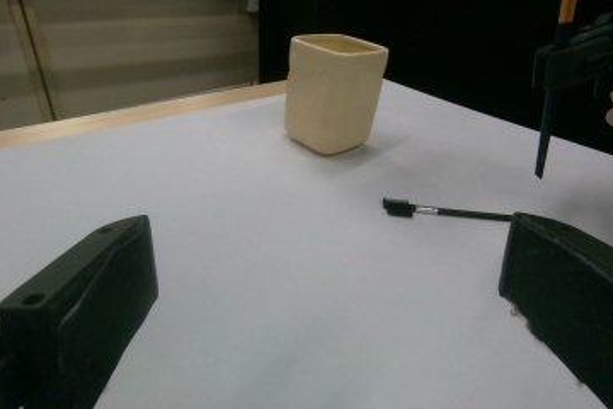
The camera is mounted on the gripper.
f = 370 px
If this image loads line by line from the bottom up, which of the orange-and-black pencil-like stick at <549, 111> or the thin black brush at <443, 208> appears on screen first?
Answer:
the thin black brush
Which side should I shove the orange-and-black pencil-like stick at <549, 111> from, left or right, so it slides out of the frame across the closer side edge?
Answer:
left
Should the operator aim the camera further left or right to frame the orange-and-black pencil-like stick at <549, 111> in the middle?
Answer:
right
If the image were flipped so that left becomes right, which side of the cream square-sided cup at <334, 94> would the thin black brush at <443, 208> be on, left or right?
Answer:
left
